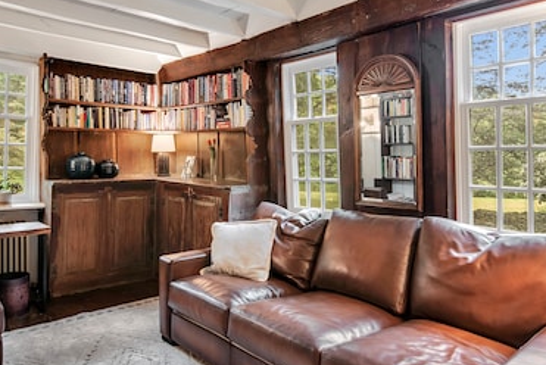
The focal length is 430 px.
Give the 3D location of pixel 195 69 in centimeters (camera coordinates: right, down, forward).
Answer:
(-85, -122, 449)

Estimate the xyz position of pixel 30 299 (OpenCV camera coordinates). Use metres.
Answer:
(-2.16, 1.03, 3.75)

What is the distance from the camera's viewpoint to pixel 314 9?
3.23 m

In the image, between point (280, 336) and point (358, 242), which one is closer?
point (280, 336)

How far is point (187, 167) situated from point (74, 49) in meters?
1.69

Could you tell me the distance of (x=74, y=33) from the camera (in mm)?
3836

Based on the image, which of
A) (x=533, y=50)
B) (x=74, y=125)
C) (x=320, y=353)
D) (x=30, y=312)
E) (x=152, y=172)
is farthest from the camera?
(x=152, y=172)

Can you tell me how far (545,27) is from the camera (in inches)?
94.9

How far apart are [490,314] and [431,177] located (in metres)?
1.01

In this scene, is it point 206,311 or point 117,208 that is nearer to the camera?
point 206,311

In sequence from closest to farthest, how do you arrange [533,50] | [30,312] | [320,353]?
[320,353]
[533,50]
[30,312]

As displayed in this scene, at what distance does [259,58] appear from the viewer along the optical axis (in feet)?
12.4

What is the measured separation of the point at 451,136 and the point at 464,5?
30.8 inches

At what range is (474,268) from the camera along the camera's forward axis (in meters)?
2.13

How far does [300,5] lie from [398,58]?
3.07 feet

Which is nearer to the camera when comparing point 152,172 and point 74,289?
point 74,289

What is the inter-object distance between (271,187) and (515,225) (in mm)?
1993

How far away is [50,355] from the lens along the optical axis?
2695 millimetres

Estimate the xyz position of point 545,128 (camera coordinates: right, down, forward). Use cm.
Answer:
(151, -31, 245)

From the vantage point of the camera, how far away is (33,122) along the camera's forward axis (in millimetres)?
4192

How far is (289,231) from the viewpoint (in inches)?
116

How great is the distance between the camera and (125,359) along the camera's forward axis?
2654 mm

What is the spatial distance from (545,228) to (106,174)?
12.4ft
